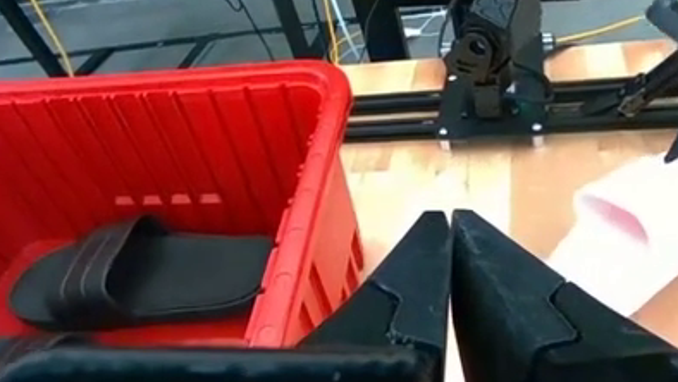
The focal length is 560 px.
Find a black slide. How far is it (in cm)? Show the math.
Pixel: (143, 274)
Opposite edges: (136, 218), (146, 324)
Size in pixels = sqrt((146 - 136)^2 + (324 - 218)^2) = 106 px
True size: about 10.2 cm
Distance from the camera = focal length * true size / size in pixels = 560 * 10.2 / 106 = 53.9 cm
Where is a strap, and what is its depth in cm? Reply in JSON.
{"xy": [86, 308], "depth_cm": 49.9}
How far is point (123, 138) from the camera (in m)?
0.52
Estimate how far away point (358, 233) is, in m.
0.54
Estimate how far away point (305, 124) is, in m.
0.48
